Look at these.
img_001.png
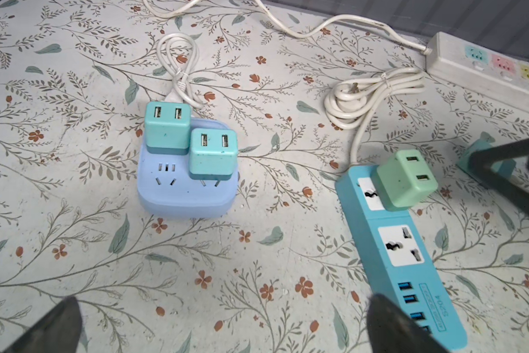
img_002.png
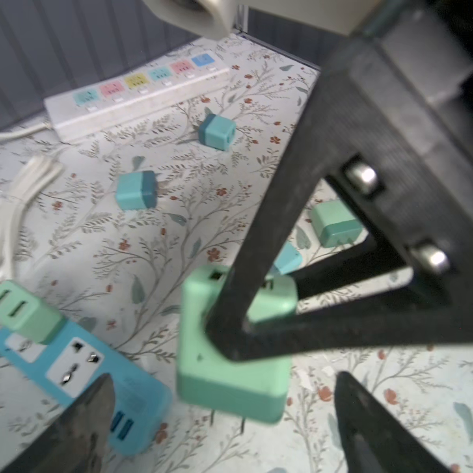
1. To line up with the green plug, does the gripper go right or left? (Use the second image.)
left
